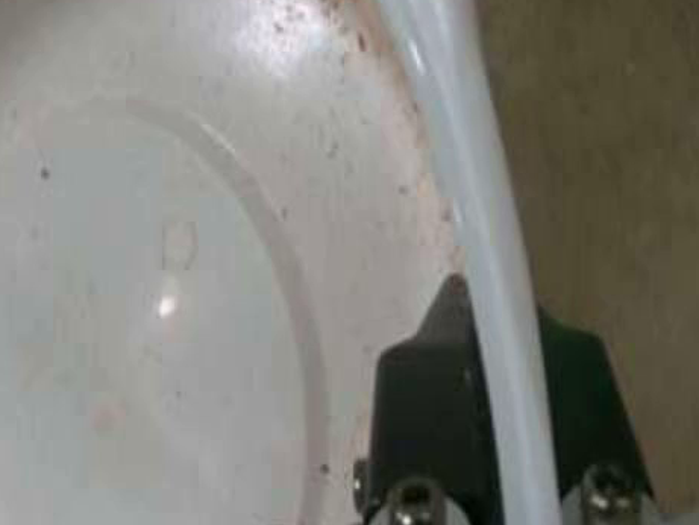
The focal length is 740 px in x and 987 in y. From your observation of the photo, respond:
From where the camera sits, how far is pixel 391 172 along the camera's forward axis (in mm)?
163

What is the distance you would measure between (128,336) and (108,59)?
51 mm

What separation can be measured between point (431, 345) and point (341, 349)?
0.161ft

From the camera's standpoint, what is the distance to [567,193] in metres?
0.70

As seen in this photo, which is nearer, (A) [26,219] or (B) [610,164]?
(A) [26,219]

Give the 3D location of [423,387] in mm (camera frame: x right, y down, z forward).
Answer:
(12, 15, 114)

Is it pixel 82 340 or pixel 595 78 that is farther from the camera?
pixel 595 78

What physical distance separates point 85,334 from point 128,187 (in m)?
0.03

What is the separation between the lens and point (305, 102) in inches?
6.68

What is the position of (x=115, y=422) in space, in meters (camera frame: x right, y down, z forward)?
(-0.056, 0.029, 0.185)

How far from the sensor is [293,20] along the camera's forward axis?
0.17 m

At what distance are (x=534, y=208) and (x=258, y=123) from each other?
571 mm

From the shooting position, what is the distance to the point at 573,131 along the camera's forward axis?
2.278 ft

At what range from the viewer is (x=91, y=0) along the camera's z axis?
186 millimetres

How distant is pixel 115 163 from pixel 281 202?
0.04m

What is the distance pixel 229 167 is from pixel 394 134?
0.04 metres

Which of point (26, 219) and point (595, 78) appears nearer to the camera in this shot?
point (26, 219)

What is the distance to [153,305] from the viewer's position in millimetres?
183

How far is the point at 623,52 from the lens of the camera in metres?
0.67

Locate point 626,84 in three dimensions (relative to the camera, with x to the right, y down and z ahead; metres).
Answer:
(0.259, -0.124, 0.673)

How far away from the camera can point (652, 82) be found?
0.66m
